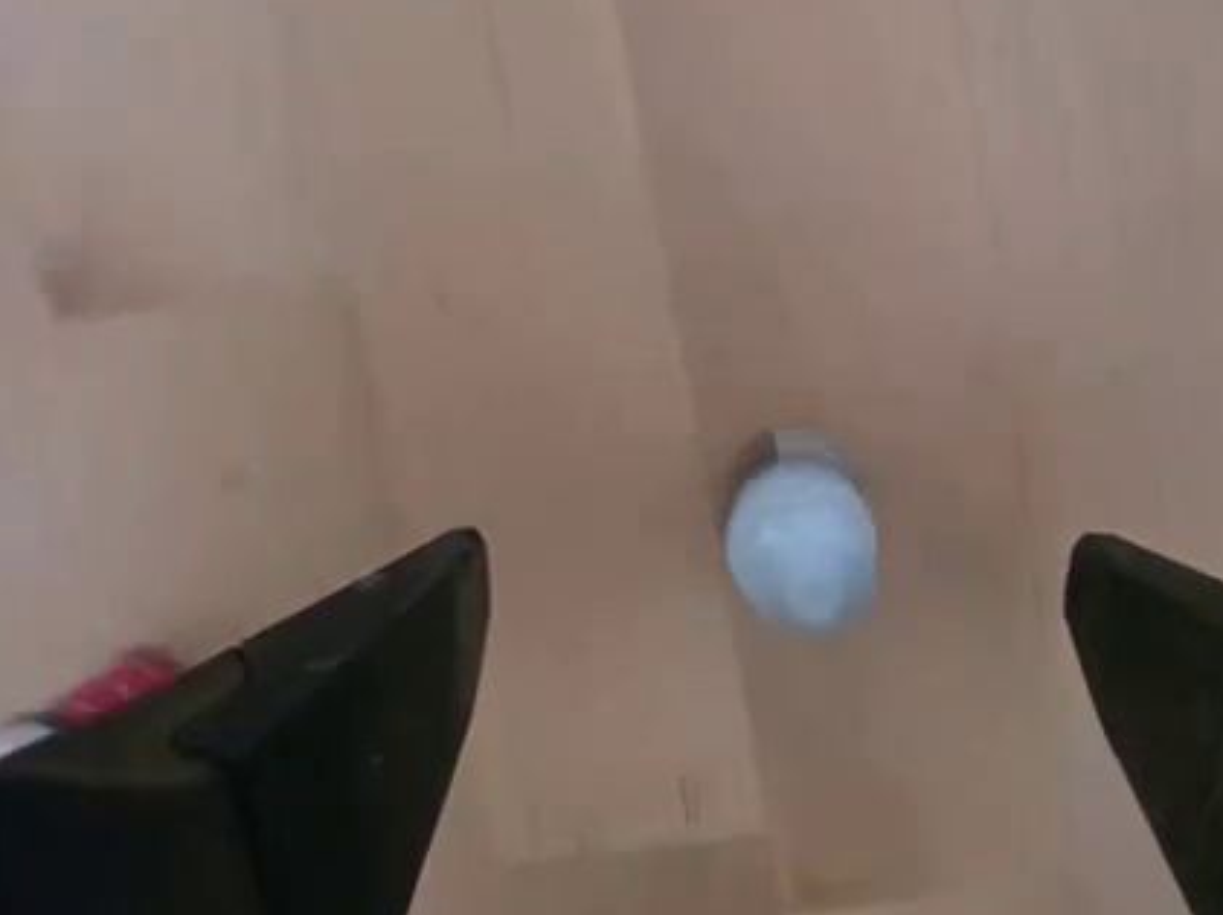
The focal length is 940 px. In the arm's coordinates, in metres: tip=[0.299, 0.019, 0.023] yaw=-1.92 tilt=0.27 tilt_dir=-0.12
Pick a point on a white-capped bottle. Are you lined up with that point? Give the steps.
White-capped bottle: pixel (800, 538)
Going straight down, the gripper lands at: (775, 602)
Offset right in the picture: about 0.004 m
Offset up in the picture: about 0.007 m
Picture right, in the arm's axes = (cos(yaw), sin(yaw)) = (cos(-1.92), sin(-1.92)) = (-0.342, -0.940)
Picture up, in the arm's axes = (-sin(yaw), cos(yaw)) = (0.940, -0.342)
Move = offset right * picture right + offset up * picture up = 0.004 * (-0.342, -0.940) + 0.007 * (0.940, -0.342) = (0.005, -0.006) m
Goal = tip + move = (0.299, 0.019) + (0.005, -0.006) = (0.304, 0.013) m
Length of the move = sqrt(0.005^2 + (-0.006)^2) = 0.008 m
Lined up (within 0.02 m)? 0.008 < 0.02, so yes
